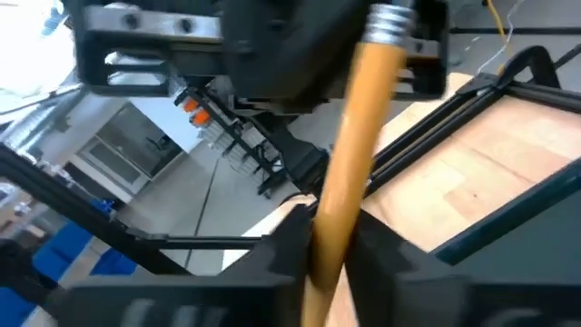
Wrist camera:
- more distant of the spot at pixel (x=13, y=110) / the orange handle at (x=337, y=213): the spot at pixel (x=13, y=110)
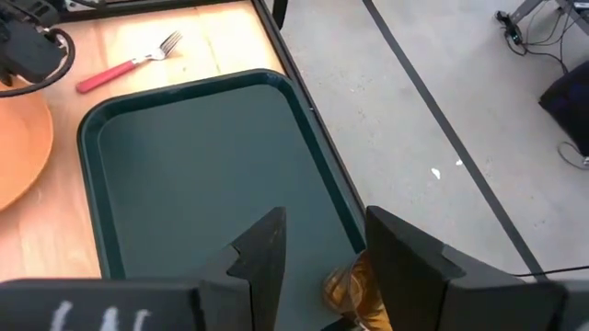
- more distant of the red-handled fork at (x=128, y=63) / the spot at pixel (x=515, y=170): the spot at pixel (x=515, y=170)
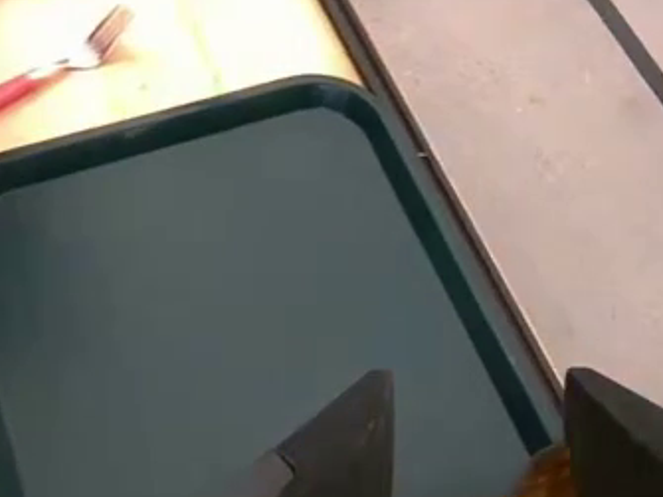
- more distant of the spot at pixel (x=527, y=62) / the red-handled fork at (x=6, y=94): the spot at pixel (x=527, y=62)
